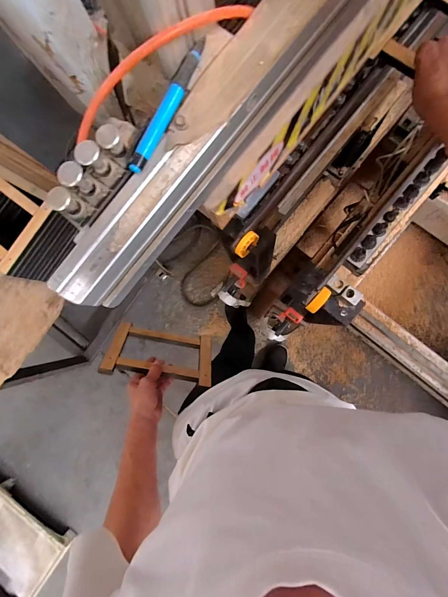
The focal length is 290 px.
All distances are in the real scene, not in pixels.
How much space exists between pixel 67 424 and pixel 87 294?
189.5cm

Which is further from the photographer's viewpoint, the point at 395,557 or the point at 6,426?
the point at 6,426

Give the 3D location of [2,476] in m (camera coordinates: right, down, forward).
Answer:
(-1.351, 1.083, 1.760)

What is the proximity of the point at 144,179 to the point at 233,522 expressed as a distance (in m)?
0.277

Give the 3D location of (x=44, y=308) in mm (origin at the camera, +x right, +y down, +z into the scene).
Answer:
(-543, 29, 875)

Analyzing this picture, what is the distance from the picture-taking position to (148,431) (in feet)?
1.744

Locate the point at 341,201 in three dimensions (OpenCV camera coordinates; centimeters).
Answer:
(61.9, -51.1, 152.0)

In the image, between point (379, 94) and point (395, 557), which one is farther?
point (379, 94)

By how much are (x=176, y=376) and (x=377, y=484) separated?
51.5 centimetres

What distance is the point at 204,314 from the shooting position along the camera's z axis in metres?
1.540

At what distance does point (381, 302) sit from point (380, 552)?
57.90 inches

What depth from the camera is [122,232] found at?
0.254m

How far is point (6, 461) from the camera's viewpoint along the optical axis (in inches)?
70.45

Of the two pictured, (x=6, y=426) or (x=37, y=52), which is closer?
(x=37, y=52)

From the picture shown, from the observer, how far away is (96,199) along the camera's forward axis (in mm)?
250

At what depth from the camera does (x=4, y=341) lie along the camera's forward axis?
0.905 m

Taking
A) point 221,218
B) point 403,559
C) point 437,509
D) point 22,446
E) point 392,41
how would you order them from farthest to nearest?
point 22,446 → point 392,41 → point 221,218 → point 437,509 → point 403,559

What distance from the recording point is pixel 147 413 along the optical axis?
548 millimetres

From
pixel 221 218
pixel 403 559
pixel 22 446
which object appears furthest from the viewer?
pixel 22 446

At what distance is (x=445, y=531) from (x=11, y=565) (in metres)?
2.451

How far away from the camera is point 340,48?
361 mm

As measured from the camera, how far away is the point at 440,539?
156mm

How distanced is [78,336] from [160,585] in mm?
1589
